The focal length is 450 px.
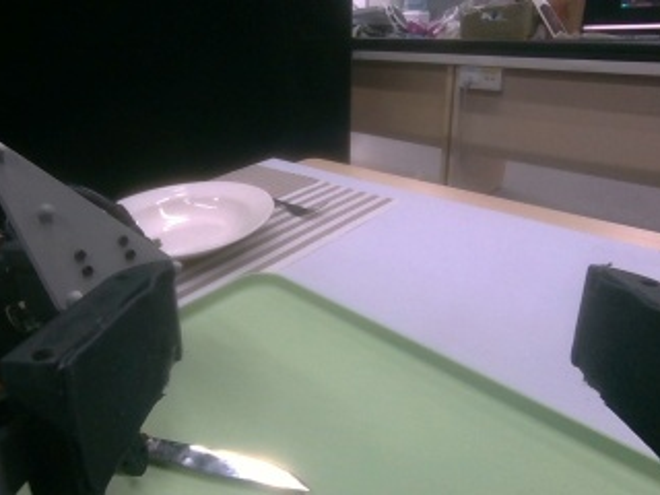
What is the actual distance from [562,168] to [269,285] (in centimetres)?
90.0

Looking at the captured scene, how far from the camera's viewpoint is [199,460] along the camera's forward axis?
263 mm

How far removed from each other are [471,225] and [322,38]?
0.73 meters

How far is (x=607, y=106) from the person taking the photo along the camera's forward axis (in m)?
0.93

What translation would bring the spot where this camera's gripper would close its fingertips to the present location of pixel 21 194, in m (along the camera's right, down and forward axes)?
(-0.127, -0.026, 0.057)

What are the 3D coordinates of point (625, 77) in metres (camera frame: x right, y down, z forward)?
(0.597, -0.343, 0.892)

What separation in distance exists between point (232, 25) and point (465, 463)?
0.88m

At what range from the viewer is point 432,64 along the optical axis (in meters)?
1.15

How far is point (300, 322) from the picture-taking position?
381 mm

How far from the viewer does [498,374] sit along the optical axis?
0.32 m

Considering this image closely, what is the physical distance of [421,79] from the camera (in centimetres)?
118.5

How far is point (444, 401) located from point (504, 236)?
268mm

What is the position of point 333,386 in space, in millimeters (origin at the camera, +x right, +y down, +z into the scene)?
(2, 98, 317)

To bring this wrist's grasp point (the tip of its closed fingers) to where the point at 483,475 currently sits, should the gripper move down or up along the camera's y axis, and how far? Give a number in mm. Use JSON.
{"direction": "down", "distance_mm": 124}

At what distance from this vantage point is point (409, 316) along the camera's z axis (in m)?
0.39

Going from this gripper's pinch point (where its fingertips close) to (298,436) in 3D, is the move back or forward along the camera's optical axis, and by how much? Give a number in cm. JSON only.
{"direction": "forward", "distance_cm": 16.9}

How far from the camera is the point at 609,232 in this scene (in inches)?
20.97

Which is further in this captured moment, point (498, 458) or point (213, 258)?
point (213, 258)

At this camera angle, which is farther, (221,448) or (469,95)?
(469,95)

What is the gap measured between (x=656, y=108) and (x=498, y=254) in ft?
2.25

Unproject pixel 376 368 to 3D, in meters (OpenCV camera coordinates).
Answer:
(0.035, 0.089, 0.332)

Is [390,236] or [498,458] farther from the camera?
[390,236]

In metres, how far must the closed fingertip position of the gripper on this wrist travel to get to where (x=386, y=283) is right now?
0.32

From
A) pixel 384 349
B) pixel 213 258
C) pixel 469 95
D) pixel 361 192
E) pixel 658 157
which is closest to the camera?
pixel 384 349

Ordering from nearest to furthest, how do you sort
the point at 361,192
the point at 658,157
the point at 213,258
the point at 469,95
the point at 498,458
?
the point at 498,458, the point at 213,258, the point at 361,192, the point at 658,157, the point at 469,95

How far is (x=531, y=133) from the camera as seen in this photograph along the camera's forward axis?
105.5 cm

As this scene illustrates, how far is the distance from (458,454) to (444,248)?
0.860 feet
